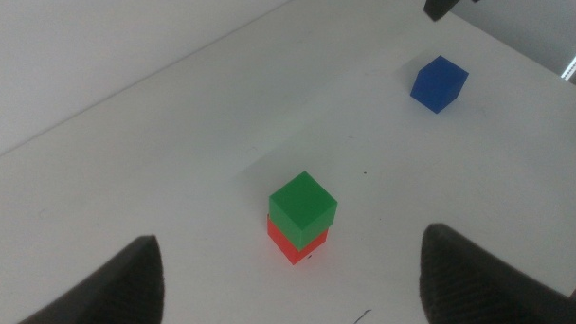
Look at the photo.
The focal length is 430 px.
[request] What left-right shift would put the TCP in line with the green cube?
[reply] right: 18 mm
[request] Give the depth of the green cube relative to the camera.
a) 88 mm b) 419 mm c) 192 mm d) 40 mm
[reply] b
